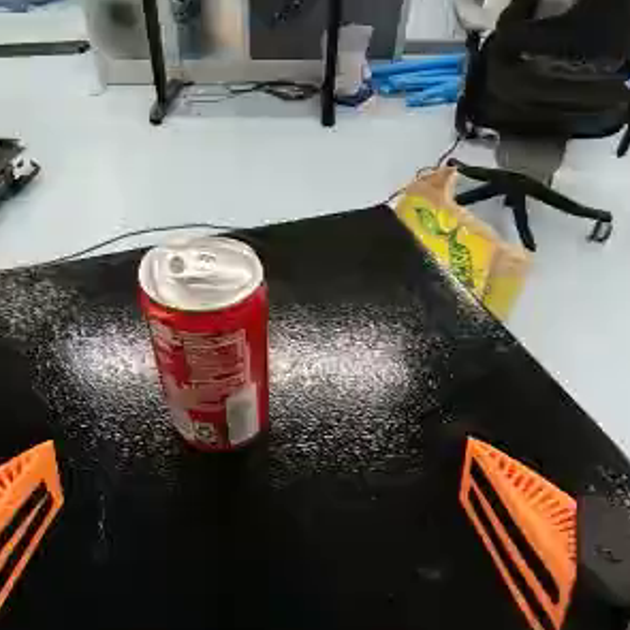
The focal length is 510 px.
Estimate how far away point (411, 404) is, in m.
0.30
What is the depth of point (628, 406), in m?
1.29
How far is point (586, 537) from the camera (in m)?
0.13
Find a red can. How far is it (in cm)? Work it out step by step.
Pixel: (203, 293)
Edge pixels: (154, 349), (265, 338)
Apparent size = sqrt((265 - 154)**2 + (349 - 338)**2) = 112 px
Real size ~ 5.1 cm
Depth = focal length * real size / apparent size = 510 * 5.1 / 112 = 23.2 cm
